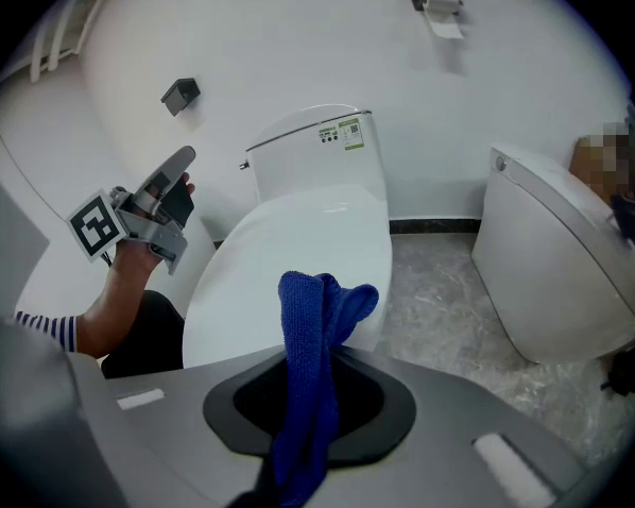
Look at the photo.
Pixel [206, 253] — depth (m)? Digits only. 0.920
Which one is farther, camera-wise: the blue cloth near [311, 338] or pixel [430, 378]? blue cloth near [311, 338]
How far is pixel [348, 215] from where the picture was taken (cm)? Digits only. 27.4
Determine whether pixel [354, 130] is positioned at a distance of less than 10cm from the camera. No
